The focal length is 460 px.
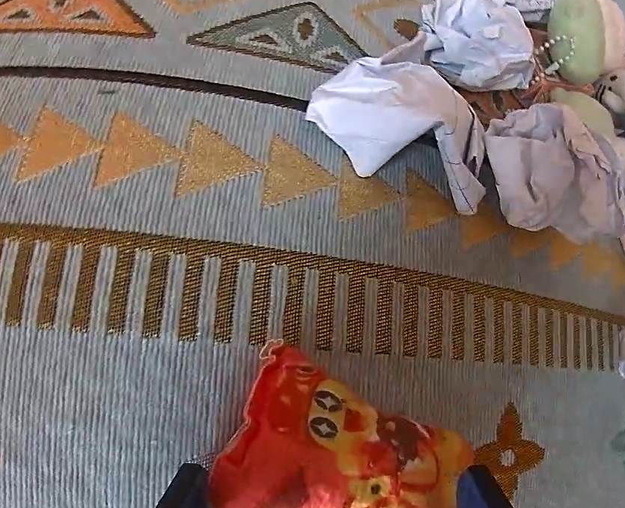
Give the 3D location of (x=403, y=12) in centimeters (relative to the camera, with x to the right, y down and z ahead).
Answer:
(4.2, -12.2, 20.3)

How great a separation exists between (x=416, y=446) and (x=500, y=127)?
0.129m

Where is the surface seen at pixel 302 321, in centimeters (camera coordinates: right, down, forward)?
(-0.3, 2.0, 14.0)

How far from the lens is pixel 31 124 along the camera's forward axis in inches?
5.00

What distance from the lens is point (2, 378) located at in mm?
104

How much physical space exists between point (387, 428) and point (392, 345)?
0.125 ft

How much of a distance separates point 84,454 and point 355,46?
0.180m

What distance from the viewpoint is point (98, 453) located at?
0.354ft

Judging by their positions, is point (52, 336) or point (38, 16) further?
point (38, 16)

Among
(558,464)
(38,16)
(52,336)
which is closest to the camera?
(52,336)

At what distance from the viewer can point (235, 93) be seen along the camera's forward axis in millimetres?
156

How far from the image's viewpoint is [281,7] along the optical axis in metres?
0.176

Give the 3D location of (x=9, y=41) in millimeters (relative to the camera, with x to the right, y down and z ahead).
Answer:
(-110, -86, 131)

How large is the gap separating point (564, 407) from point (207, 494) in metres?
0.156

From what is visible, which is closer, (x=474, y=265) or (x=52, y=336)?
(x=52, y=336)

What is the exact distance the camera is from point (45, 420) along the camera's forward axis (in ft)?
0.345

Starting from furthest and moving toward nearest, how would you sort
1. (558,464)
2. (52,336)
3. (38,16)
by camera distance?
(558,464)
(38,16)
(52,336)

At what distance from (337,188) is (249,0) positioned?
0.093 meters

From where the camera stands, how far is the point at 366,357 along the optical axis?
0.474ft

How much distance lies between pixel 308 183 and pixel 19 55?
11.9cm

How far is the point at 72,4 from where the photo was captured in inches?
5.67

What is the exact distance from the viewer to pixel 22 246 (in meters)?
0.116
